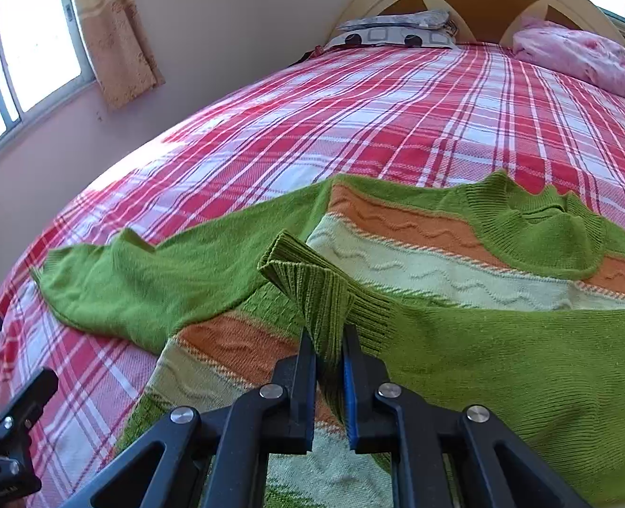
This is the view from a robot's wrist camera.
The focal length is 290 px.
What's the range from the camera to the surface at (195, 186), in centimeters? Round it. 33 cm
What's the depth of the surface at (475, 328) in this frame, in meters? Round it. 0.12 m
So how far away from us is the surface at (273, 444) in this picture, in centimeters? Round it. 6 cm
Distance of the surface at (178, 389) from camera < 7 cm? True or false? false
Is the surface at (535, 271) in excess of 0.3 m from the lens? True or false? false
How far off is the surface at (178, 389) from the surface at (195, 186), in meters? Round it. 0.26 m
